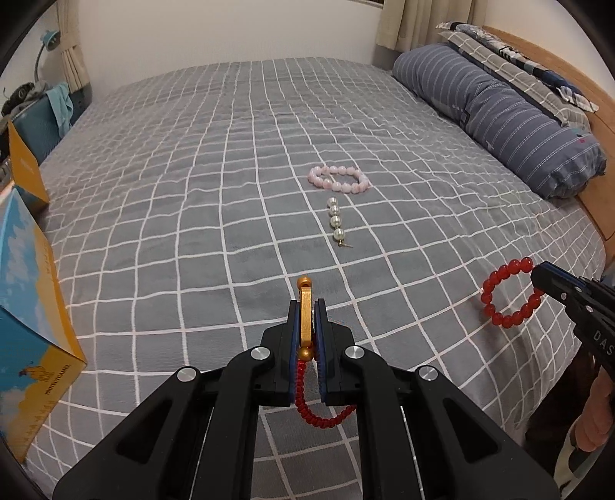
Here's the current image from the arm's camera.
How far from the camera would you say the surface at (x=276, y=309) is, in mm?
189 millimetres
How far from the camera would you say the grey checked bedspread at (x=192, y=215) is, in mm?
245 millimetres
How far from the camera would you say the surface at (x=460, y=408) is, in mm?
45 millimetres
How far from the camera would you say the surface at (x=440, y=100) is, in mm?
649 millimetres
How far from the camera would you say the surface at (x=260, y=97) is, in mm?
569 millimetres
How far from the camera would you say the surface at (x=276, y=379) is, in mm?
65 millimetres
